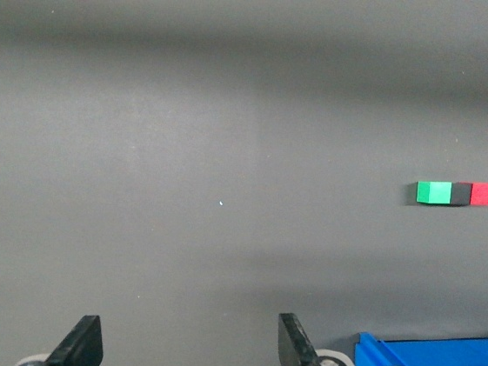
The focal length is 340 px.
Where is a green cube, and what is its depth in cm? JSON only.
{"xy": [431, 191], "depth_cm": 56.0}
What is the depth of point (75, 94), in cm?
56.6
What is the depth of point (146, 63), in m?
0.56
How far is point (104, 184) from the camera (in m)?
0.58
